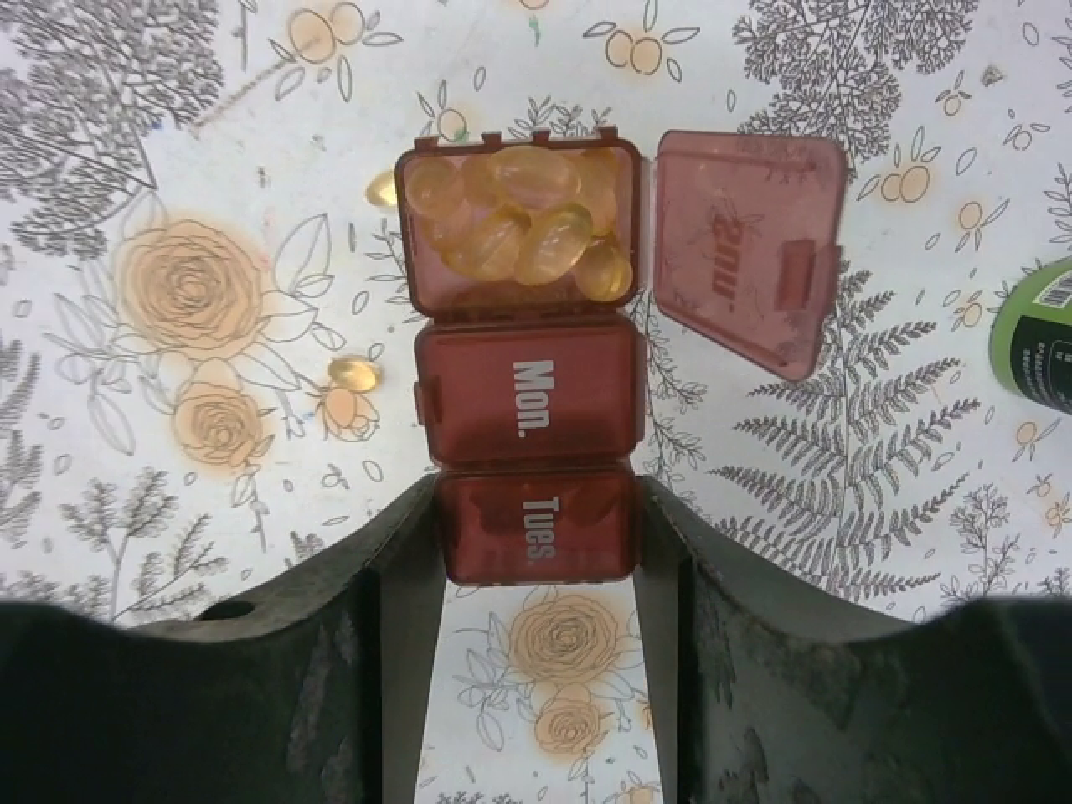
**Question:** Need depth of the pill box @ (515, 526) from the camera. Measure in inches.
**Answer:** 5.0 inches

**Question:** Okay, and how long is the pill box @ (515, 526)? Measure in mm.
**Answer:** 38 millimetres

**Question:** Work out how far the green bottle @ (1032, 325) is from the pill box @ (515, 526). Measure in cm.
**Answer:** 19.1 centimetres

